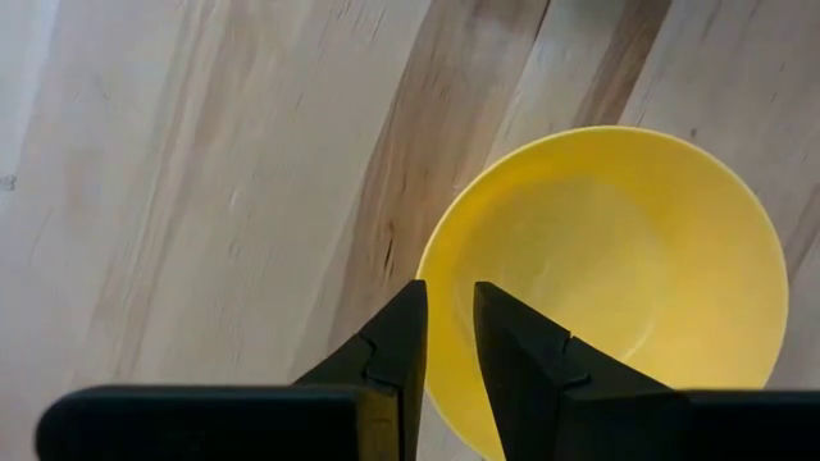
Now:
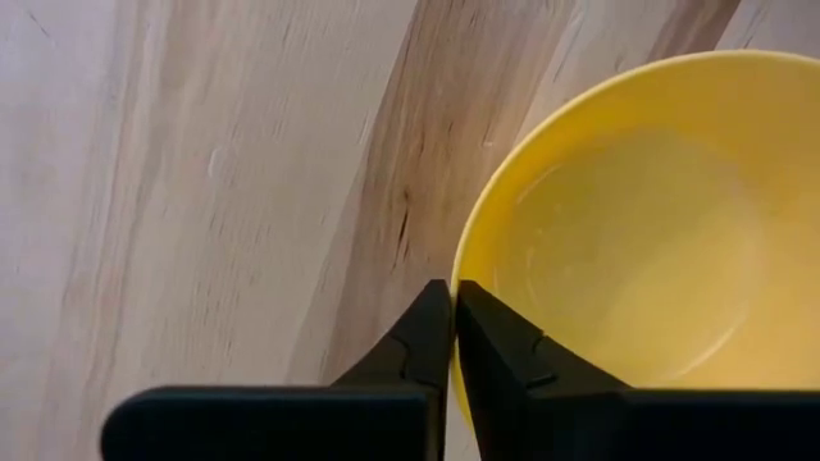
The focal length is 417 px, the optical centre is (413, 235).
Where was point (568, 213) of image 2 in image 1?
[518, 239]
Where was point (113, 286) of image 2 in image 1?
[140, 302]
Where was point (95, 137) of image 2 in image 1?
[138, 178]
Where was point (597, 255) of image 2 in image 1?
[543, 272]
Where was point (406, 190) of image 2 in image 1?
[391, 221]
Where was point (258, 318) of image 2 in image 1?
[265, 329]
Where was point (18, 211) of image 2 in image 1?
[64, 239]
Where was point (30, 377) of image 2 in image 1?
[55, 386]
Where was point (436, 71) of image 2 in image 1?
[414, 130]
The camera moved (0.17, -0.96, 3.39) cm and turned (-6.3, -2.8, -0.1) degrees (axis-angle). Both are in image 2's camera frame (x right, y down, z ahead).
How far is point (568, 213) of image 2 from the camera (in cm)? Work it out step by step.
Same point in image 1: (518, 239)
Lens distortion: small
With the camera's turn undone = (518, 239) rotated by (6.3, 2.8, 0.1) degrees = (541, 193)
Shift in x = 541 - 568 = -27 px
Pixels from centre = 541 - 413 = 128 px
Depth = (focal length * move right - pixels from centre * move ahead) / shift = (417 * 0.17 - 128 * 3.39) / (-27) = (70.89 - 433.92) / (-27) = -363.03 / (-27) = 13.4 cm
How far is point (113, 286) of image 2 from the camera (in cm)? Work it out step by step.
Same point in image 1: (140, 302)
Lens distortion: small
With the camera's turn undone = (140, 302) rotated by (6.3, 2.8, 0.1) degrees = (171, 254)
Shift in x = 171 - 113 = 58 px
Pixels from centre = 171 - 413 = -242 px
Depth = (focal length * move right - pixels from centre * move ahead) / shift = (417 * 0.17 - (-242) * 3.39) / 58 = (70.89 - (-820.38)) / 58 = 891.27 / 58 = 15.4 cm
